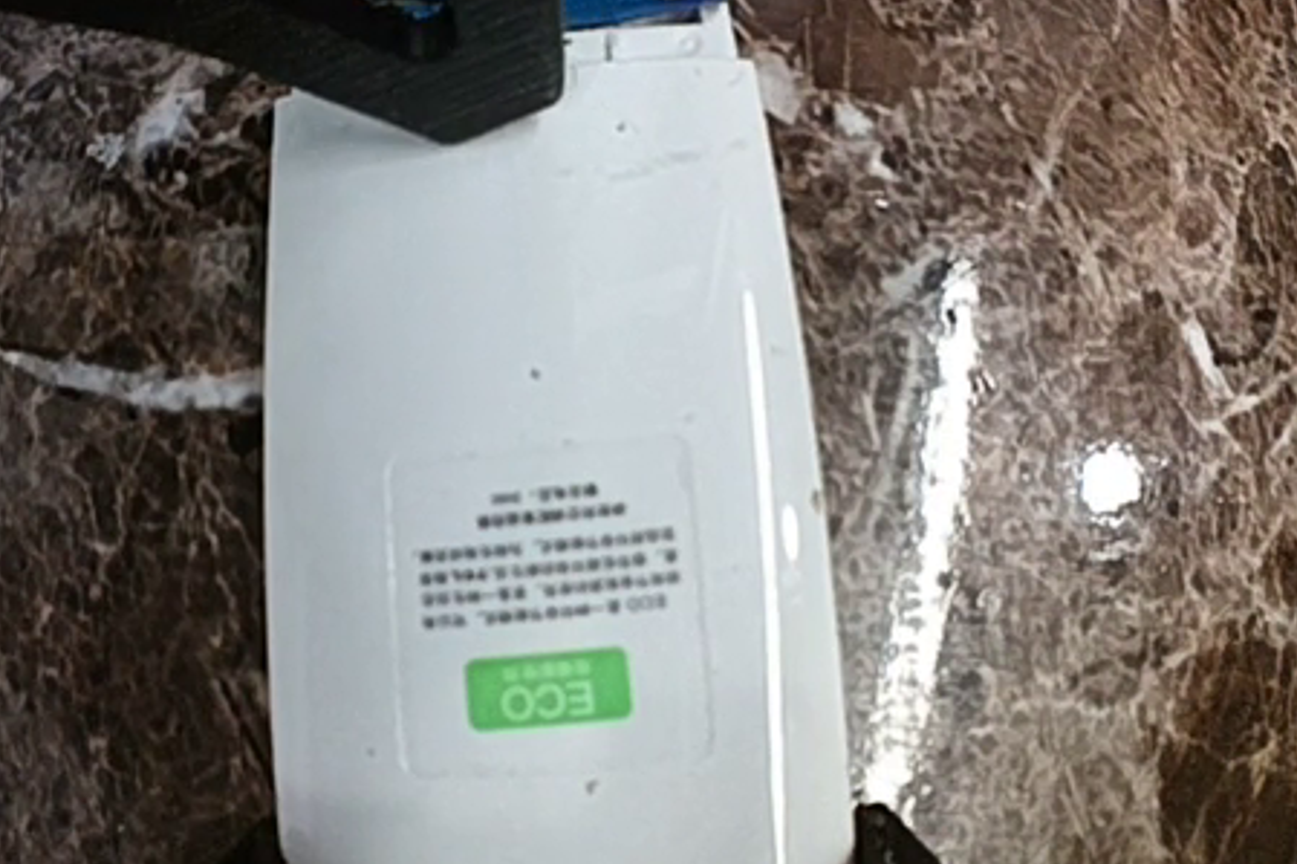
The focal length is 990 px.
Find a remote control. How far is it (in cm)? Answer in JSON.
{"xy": [550, 510], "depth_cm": 9.1}
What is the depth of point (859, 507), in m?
0.107
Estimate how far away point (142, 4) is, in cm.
7.0
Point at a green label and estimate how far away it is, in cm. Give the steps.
Pixel: (547, 697)
Endpoints: (470, 697), (628, 684)
Apparent size = sqrt((628 - 470)^2 + (697 - 684)^2) = 159 px
Physical size ≈ 1.4 cm
Distance = focal length * physical size / apparent size = 990 * 1.4 / 159 = 8.7 cm
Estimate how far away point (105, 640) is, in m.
0.105
